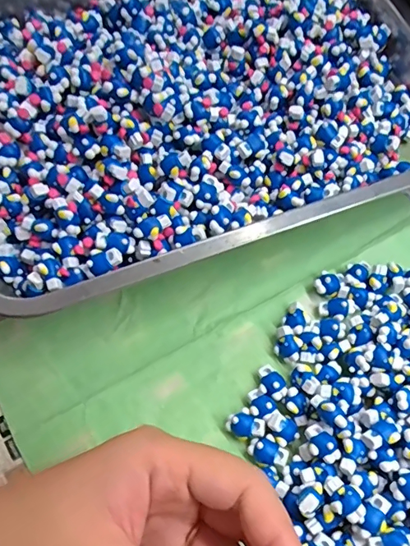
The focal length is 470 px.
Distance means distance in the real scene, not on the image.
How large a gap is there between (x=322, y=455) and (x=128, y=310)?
14.5cm

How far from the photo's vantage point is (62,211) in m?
0.277

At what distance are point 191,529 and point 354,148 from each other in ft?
0.858

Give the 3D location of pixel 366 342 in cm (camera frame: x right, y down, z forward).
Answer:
(9.5, 4.1, 26.8)

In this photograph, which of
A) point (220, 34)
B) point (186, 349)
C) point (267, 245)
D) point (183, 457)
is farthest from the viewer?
point (220, 34)

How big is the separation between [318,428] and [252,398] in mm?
41

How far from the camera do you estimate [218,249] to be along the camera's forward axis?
10.56 inches

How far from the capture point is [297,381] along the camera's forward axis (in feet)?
0.864

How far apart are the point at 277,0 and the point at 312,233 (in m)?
0.188

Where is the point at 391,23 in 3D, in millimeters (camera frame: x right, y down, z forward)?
(145, -191, 380)

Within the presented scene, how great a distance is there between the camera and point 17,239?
0.962 feet

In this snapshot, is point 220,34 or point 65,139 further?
point 220,34

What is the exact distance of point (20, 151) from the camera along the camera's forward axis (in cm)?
30.3

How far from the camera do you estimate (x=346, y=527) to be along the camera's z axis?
0.220 m

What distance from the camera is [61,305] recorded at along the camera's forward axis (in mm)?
254

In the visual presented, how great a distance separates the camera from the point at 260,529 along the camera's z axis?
0.471 feet

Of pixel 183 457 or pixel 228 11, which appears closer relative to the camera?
pixel 183 457

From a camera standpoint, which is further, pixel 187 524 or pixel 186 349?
pixel 186 349

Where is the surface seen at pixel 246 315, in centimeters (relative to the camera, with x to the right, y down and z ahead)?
(2.7, 2.8, 29.5)

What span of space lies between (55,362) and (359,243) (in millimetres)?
211

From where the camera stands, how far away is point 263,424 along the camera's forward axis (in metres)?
0.252

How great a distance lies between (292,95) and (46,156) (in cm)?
16.7

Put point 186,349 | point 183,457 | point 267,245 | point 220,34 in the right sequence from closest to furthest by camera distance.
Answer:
1. point 183,457
2. point 186,349
3. point 267,245
4. point 220,34
